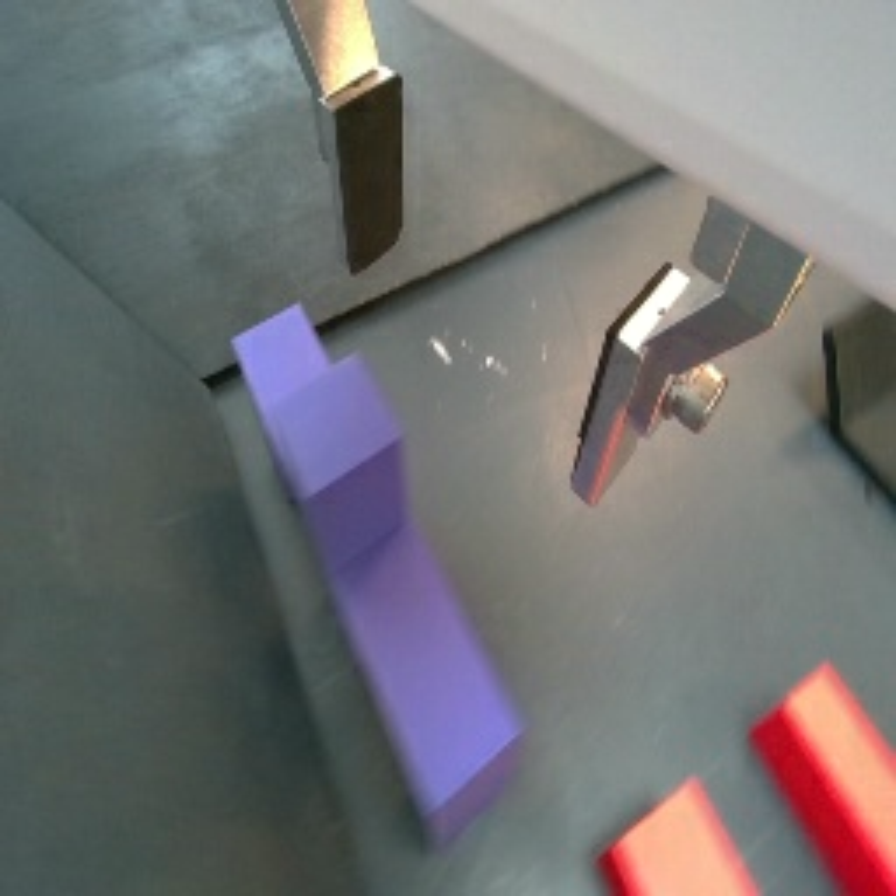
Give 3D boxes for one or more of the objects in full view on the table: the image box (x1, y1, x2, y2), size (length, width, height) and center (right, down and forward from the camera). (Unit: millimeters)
purple block: [332, 525, 522, 844]; [62, 33, 67]; [-8, 67, 190] mm

